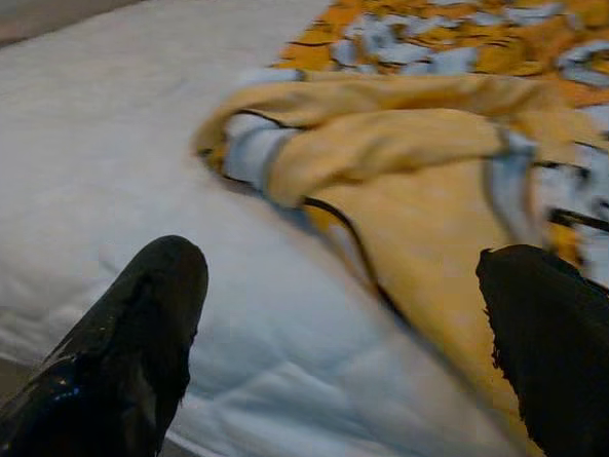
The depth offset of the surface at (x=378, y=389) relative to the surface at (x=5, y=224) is -0.161 metres.
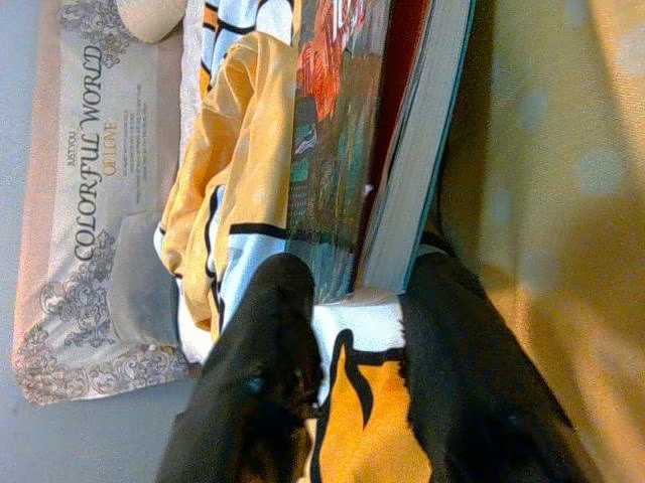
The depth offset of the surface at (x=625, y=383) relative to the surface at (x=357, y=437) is -0.071 metres.
